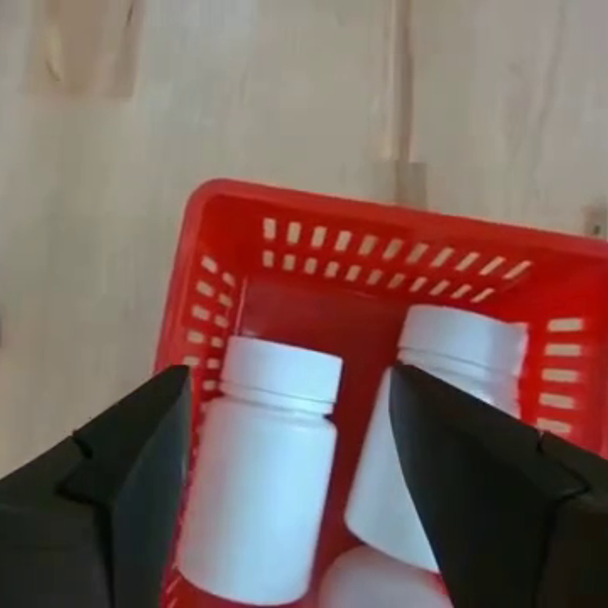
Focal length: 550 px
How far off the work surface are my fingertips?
approximately 85mm
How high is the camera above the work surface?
approximately 196mm
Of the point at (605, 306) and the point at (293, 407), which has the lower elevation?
the point at (293, 407)
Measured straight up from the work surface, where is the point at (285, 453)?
approximately 40mm
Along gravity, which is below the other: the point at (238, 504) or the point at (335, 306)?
the point at (335, 306)
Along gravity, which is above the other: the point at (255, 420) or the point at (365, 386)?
the point at (255, 420)
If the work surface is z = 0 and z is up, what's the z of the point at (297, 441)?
approximately 39mm
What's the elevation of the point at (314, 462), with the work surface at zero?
approximately 36mm
